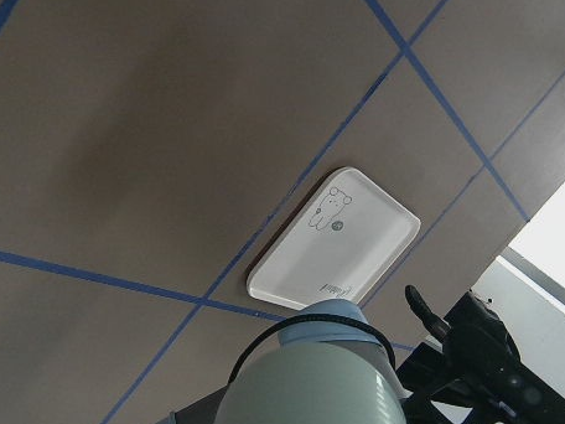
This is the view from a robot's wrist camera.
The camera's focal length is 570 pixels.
distance from camera to the point at (297,388), in cm? Just the number.
=> 25.0
distance from camera to the point at (8,205), in cm? Just the number.
=> 48.4
distance from camera to the point at (14,151), in cm? Just the number.
=> 45.9
distance from camera to the point at (1,46), in cm? Just the number.
=> 40.4
distance from camera to the point at (123,418), in cm? Just the number.
=> 79.5
distance from camera to the point at (205,208), in cm? Just the number.
=> 63.8
Could you estimate how far the point at (81,134) is from the camera, in cm? Just the number.
=> 48.6
